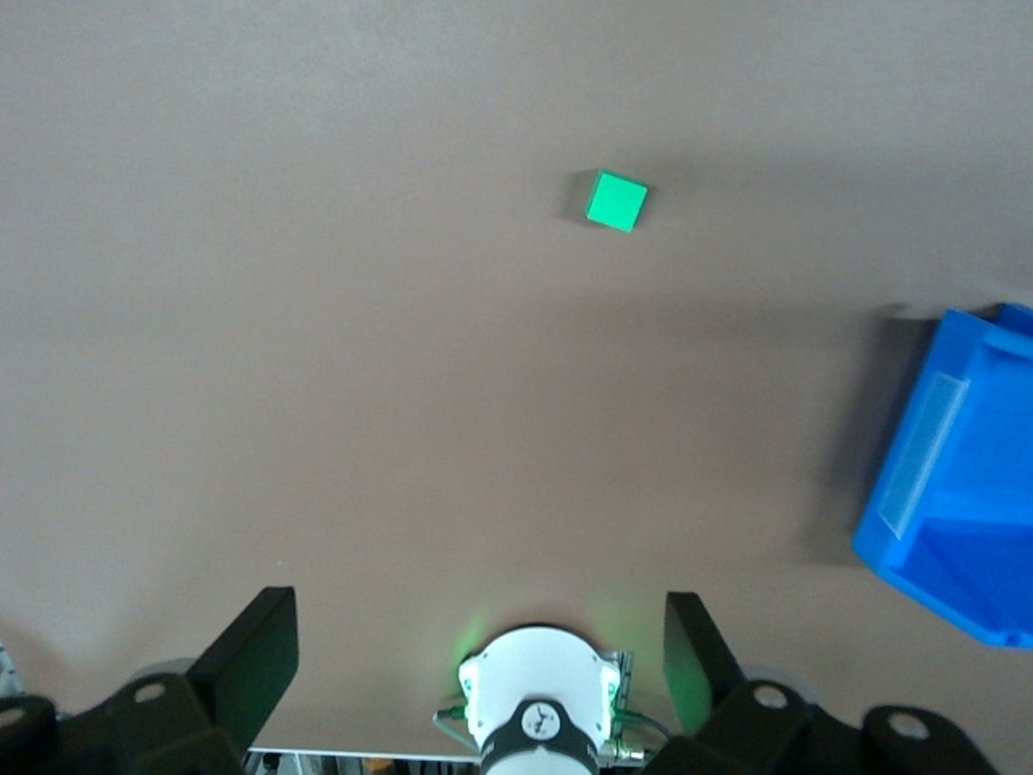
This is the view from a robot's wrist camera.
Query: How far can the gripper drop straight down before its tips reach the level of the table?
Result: 39.7 cm
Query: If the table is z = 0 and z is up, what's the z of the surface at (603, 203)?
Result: 3.0 cm
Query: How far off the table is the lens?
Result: 51.8 cm
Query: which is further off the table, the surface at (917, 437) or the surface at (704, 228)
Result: the surface at (917, 437)
